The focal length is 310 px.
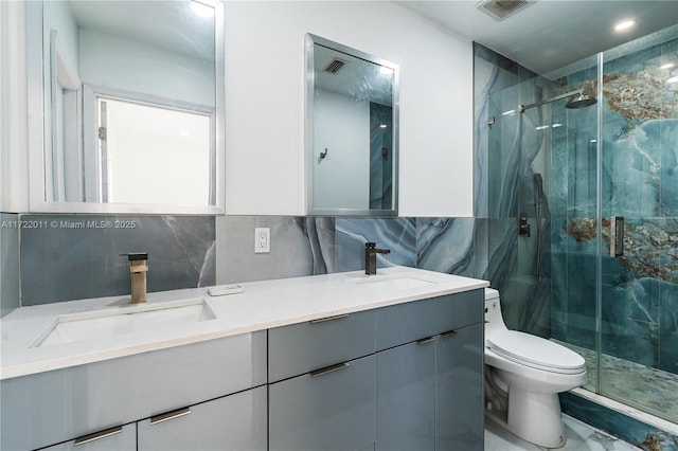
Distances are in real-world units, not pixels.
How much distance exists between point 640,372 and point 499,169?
1718 millimetres

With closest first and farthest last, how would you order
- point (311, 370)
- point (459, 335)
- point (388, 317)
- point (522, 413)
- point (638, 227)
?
point (311, 370)
point (388, 317)
point (459, 335)
point (522, 413)
point (638, 227)

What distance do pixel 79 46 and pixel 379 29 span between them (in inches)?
56.8

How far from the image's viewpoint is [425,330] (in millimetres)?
1224

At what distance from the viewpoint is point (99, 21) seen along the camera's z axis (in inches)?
43.9

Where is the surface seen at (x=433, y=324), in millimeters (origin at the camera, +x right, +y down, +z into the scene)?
(384, 402, 1252)

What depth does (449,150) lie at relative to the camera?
2.12m

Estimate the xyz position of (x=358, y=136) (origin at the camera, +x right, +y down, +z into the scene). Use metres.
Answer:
(0.11, -0.50, 1.72)

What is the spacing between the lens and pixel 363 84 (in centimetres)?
173

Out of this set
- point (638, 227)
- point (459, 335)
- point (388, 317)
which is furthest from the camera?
point (638, 227)

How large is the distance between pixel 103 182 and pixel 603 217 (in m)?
3.04

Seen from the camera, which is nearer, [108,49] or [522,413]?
[108,49]

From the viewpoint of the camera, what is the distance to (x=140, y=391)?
705 mm

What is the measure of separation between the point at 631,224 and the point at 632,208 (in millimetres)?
127

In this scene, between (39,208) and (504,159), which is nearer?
(39,208)

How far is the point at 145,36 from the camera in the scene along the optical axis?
1.19 metres

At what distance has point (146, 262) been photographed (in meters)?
1.11

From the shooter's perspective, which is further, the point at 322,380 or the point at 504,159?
the point at 504,159

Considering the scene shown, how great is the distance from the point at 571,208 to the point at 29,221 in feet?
10.7

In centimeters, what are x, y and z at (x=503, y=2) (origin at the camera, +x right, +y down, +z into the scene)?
(97, -132, 183)

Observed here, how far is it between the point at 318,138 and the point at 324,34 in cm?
55

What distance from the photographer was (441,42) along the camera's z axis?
2068 millimetres

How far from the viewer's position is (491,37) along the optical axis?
2.19 metres
